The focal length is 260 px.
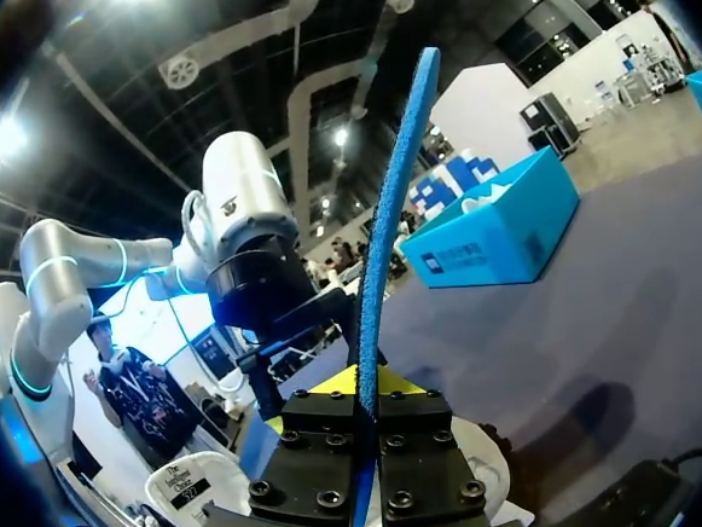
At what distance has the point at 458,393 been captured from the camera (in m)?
0.249

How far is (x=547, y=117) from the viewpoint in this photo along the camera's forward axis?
357.2 cm

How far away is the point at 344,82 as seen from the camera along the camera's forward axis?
16.474 ft

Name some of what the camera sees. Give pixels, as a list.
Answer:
- insole [387, 216]

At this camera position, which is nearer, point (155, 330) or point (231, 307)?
point (231, 307)

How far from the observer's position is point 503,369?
22.9cm

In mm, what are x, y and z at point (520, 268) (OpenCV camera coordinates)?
(260, 6, 330)

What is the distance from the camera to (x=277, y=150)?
593.9 centimetres

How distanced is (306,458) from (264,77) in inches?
223.07

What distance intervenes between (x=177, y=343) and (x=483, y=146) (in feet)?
21.020

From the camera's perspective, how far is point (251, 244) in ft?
0.773

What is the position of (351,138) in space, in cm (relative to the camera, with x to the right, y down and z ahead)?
(-4.8, -385.5, 718.5)

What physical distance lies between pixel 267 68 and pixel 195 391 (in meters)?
5.598

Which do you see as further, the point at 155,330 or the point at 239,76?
the point at 239,76

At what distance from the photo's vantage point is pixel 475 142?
4974mm

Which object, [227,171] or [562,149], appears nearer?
[227,171]

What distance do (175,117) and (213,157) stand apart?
5.191 meters

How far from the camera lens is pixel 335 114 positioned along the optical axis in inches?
233.24
